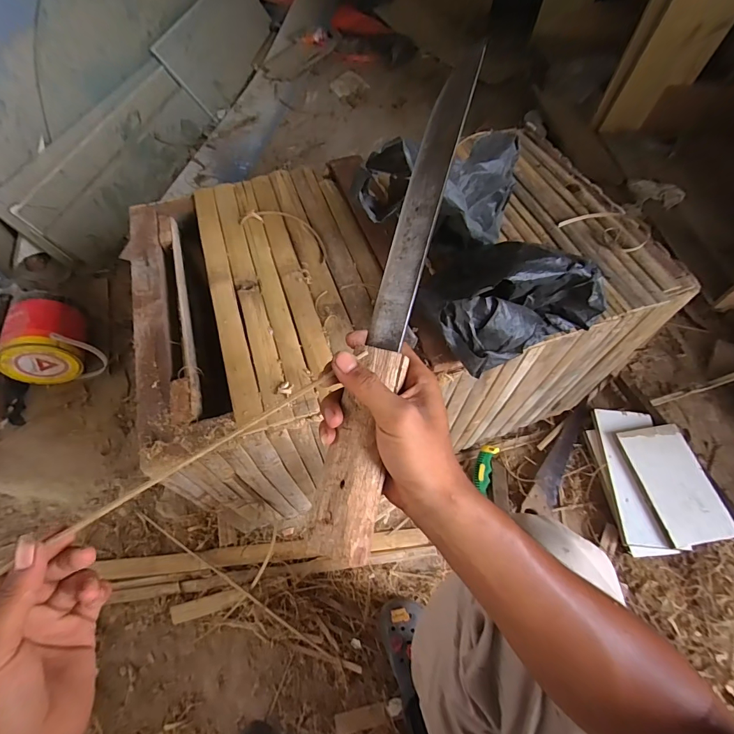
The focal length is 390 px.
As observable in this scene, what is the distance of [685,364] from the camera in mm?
1013

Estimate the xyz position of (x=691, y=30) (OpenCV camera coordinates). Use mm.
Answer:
(1083, -1121, 1300)

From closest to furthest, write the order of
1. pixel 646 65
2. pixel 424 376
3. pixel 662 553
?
pixel 424 376
pixel 662 553
pixel 646 65

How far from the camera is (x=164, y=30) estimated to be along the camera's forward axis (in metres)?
1.403

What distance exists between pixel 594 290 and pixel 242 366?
0.436 m

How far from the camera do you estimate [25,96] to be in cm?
103.1

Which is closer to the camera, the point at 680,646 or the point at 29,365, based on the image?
the point at 680,646

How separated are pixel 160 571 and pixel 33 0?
153.4 centimetres

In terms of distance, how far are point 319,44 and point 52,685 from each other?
7.992ft

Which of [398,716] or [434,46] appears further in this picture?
[434,46]

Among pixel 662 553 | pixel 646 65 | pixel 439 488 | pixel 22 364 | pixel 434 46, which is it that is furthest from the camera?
pixel 434 46

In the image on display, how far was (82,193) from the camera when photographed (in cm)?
110.5

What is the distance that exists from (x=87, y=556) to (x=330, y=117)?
1.825m

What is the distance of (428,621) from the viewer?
0.608 metres

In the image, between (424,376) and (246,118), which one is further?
(246,118)

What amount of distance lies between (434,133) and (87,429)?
0.945 m

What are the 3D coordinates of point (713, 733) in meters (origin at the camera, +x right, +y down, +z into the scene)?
(0.220, 0.233, 0.248)

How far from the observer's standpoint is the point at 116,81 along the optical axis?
1.275 meters

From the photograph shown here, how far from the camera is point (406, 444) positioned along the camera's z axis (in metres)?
0.252

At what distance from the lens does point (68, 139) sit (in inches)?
44.11

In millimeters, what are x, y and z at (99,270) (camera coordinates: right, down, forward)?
(-768, -276, 1120)

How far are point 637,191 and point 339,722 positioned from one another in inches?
65.83

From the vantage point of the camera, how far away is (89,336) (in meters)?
0.965
